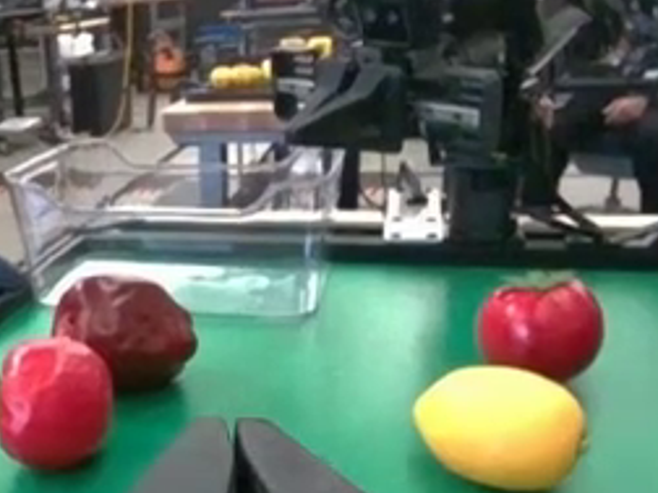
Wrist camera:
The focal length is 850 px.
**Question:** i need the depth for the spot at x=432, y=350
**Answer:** Around 57.6 cm

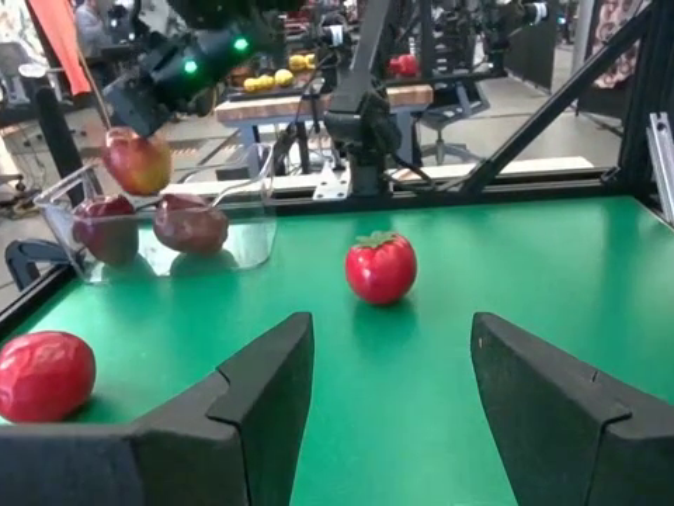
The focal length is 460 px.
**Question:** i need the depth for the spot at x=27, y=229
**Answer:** Around 335.1 cm

